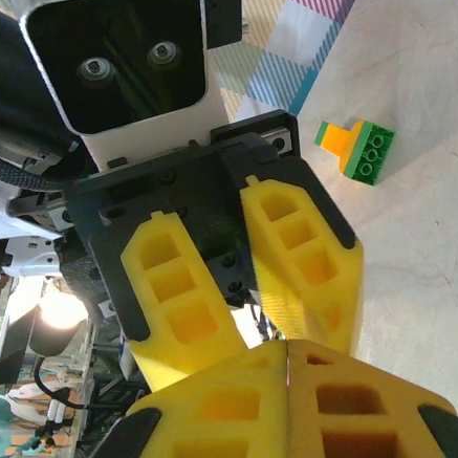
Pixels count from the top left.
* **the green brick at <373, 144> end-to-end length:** 0.063 meters
